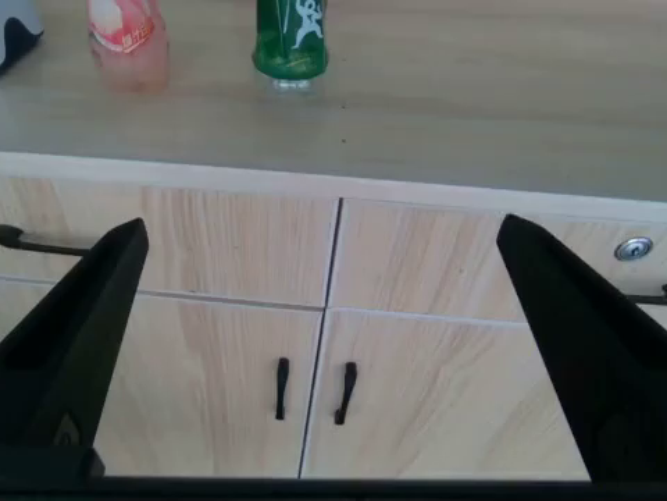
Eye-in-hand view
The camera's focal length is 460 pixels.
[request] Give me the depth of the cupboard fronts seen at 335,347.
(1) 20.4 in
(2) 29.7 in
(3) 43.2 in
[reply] 1
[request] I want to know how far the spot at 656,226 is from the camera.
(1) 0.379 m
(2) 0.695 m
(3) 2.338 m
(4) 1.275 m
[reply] 1
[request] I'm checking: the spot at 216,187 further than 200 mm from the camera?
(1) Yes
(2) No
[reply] 1
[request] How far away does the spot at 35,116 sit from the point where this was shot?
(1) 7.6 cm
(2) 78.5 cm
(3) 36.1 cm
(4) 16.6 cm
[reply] 3
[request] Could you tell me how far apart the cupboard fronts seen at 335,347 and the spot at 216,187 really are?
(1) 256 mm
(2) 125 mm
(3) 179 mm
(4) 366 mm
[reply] 1
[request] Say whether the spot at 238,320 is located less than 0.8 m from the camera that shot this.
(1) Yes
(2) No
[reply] 1
